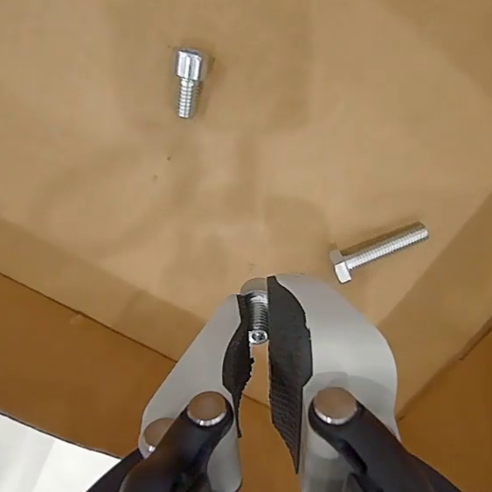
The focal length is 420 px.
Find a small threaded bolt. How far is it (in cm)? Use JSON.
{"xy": [410, 235], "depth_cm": 16.4}
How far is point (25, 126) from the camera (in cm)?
15.3
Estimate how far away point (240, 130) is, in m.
0.153
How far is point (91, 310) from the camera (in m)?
0.186
